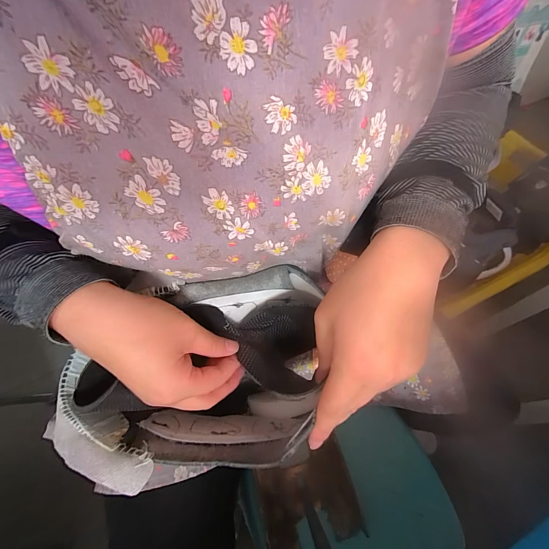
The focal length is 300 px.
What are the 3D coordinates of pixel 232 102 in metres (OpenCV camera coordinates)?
(-0.021, -0.085, 0.147)

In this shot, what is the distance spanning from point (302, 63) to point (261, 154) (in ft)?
0.159

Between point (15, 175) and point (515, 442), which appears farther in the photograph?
point (515, 442)

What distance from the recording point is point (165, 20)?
0.410ft

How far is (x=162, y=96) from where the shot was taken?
5.75 inches

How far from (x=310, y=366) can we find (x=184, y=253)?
243 millimetres

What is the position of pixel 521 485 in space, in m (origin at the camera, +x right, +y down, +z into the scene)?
(0.773, 0.659, 0.933)

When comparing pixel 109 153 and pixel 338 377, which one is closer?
pixel 109 153

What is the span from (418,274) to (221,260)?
137mm

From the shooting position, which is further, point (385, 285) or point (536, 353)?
point (536, 353)

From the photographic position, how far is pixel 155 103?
0.146m

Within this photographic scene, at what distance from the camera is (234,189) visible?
7.06 inches

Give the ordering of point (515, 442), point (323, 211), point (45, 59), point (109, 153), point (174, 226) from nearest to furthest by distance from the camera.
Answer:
point (45, 59), point (109, 153), point (174, 226), point (323, 211), point (515, 442)

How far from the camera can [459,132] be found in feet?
0.811

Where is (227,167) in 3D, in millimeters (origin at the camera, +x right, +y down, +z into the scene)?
(-27, -61, 171)

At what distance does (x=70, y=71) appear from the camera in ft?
0.427

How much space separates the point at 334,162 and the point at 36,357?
3.763 ft

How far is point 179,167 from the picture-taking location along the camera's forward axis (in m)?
0.159

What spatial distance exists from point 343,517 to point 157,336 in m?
0.404

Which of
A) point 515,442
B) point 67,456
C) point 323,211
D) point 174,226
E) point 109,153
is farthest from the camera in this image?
point 515,442

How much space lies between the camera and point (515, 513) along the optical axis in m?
0.911

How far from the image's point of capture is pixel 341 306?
0.206 m

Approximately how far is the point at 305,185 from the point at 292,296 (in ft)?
0.469
